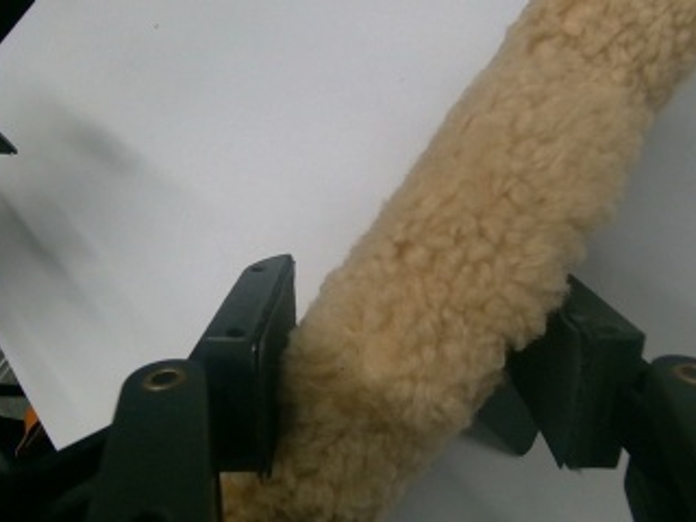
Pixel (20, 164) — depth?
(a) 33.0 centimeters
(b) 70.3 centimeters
a
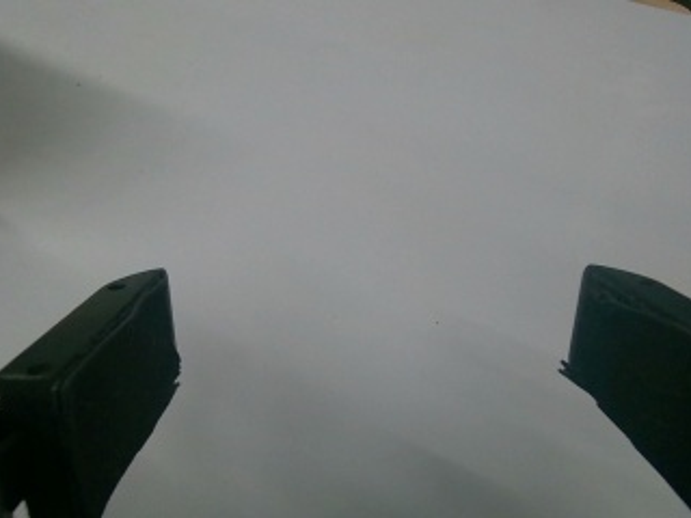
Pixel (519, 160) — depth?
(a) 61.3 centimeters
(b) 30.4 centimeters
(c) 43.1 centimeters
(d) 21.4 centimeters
d
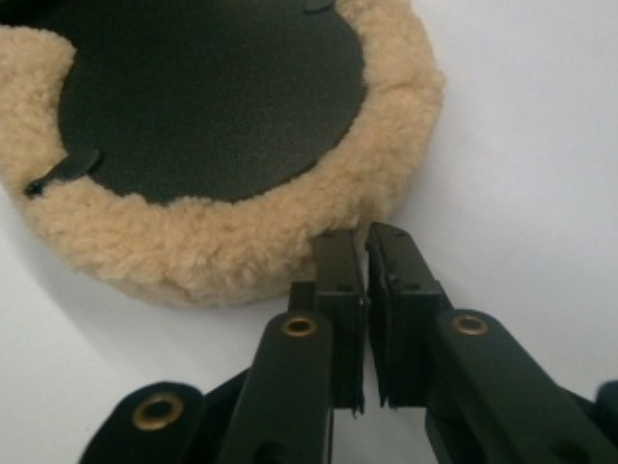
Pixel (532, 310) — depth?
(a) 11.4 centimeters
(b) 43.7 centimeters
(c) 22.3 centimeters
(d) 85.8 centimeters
a
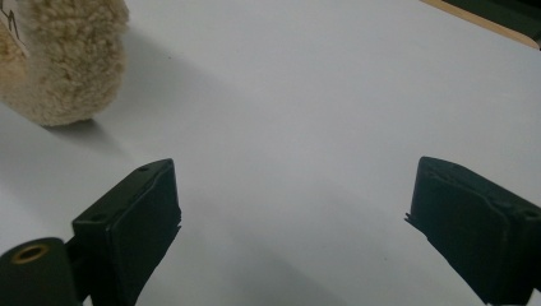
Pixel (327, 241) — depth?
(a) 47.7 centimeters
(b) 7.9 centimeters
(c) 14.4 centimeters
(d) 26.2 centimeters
c
